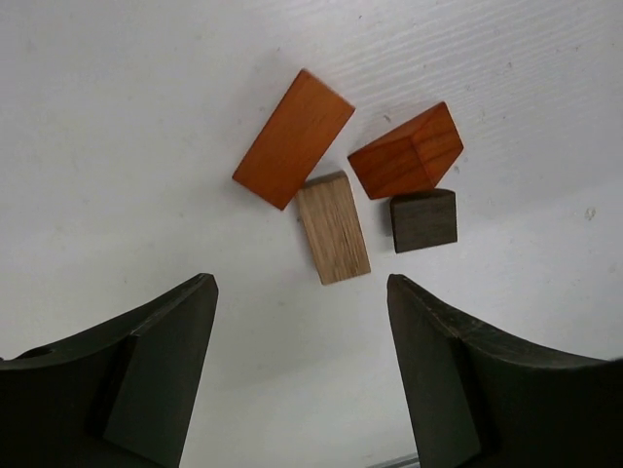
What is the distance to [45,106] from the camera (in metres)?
0.188

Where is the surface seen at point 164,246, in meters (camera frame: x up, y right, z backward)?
(-0.004, -0.086, -0.219)

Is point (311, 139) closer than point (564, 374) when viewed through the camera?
No

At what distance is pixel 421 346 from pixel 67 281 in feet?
0.698

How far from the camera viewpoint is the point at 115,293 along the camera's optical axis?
0.229m

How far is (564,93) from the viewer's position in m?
0.202

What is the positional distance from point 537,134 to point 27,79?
265 millimetres

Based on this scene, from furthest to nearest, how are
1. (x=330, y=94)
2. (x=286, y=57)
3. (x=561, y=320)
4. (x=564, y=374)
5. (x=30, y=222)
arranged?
(x=561, y=320) → (x=30, y=222) → (x=286, y=57) → (x=330, y=94) → (x=564, y=374)

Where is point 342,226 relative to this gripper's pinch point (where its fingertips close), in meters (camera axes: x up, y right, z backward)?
(0.023, 0.021, -0.058)

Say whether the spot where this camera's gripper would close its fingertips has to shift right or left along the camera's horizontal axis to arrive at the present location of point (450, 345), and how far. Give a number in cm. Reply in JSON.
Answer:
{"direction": "right", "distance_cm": 3.5}

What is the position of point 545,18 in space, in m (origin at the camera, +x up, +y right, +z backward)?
(0.110, 0.115, -0.188)

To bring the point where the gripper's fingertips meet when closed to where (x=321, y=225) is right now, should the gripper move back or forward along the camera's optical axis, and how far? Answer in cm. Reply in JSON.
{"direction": "forward", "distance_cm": 5.6}

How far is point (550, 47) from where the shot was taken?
193 mm

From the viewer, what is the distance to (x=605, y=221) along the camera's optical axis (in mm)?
232

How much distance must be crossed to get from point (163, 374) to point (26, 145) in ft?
0.543

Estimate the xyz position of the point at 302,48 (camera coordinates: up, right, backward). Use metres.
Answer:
(0.094, -0.006, -0.186)

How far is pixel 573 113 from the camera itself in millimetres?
206

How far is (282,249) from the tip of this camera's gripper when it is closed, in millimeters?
77

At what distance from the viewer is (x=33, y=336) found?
0.773 feet

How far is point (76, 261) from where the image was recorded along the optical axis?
21.9 centimetres

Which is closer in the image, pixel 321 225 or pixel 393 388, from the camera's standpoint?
pixel 321 225

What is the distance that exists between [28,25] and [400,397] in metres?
0.305

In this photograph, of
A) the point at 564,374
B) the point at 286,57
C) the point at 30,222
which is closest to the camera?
the point at 564,374

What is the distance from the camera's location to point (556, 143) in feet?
0.694

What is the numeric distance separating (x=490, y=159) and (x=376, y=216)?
7.1cm

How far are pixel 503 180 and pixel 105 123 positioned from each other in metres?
0.219

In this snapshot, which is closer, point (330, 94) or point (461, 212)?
point (330, 94)
